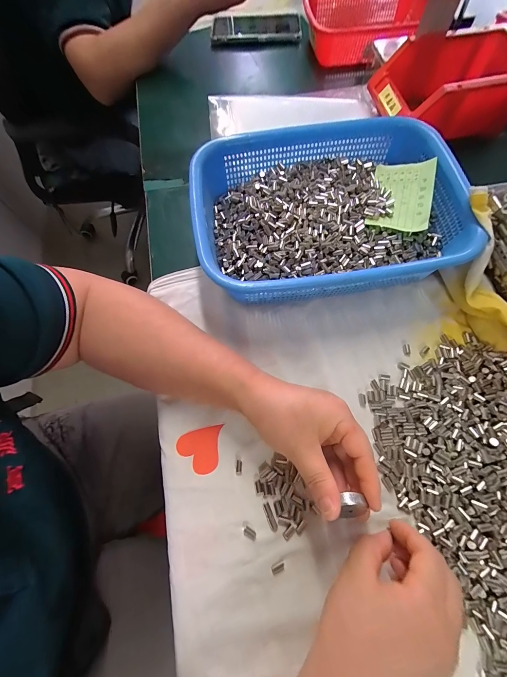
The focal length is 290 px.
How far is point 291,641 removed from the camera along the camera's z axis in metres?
0.228

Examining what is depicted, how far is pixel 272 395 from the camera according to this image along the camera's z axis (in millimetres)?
233

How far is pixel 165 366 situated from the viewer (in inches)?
10.12

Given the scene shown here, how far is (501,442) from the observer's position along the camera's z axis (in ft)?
0.842

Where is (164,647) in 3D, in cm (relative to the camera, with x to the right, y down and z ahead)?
(-10.5, 36.4, 33.9)

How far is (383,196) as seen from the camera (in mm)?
335

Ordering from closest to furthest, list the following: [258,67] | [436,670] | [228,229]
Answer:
[436,670] < [228,229] < [258,67]

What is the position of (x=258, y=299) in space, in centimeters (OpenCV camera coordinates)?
(0.6, -4.2, 31.1)

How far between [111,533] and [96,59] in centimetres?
77.9

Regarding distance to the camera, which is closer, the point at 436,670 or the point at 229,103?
the point at 436,670

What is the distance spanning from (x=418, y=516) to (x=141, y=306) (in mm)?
314

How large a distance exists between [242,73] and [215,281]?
60.0 cm

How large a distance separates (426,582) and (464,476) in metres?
0.107

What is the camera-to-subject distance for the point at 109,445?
0.411 m

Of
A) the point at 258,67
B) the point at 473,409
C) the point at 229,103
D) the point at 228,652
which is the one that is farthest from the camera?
the point at 258,67

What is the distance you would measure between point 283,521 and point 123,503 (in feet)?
0.925

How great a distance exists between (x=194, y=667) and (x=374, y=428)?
0.242m

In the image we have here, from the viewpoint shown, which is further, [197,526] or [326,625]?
[197,526]

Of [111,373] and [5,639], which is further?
[111,373]

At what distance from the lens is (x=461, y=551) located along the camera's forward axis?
0.791ft

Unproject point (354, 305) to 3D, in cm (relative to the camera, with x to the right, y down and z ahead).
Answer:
(11.6, -3.8, 32.9)

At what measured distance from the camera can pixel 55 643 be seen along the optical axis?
218mm

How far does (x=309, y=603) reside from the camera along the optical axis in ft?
0.775
